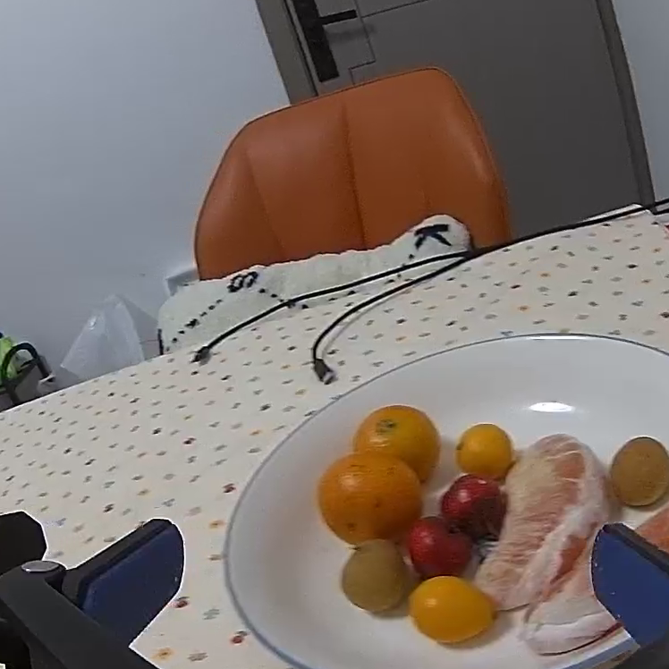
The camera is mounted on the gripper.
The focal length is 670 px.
Reading the photo row by row from the top, which of the small yellow fruit located at column 481, row 453 or the brownish-green round fruit located at column 376, row 579 would you reach first?
the small yellow fruit

To push the round white ceramic plate located at column 605, row 393 aside, should the gripper travel along the left or right part of the frame?
right

Which side of the frame, right or left, would you cut away to lose the small yellow fruit located at column 481, row 453 while keeping the brownish-green round fruit located at column 376, row 579?
right

In image coordinates where x increases rightward, what sign, positive or negative, does the horizontal displacement from the brownish-green round fruit located at column 376, row 579 to the small yellow fruit located at column 481, row 453 have?
positive

Would the round white ceramic plate located at column 605, row 393 be on the right or left hand side of a person facing the camera head-on?
left

